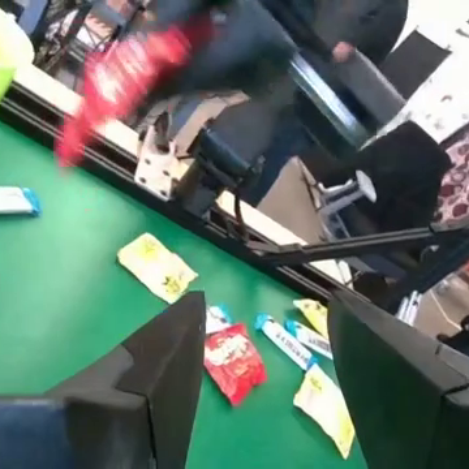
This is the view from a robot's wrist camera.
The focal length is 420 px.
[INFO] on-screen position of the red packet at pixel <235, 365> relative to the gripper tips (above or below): below
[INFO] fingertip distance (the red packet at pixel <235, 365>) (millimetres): 330
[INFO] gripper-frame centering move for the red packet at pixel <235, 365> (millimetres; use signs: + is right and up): (-9, -208)
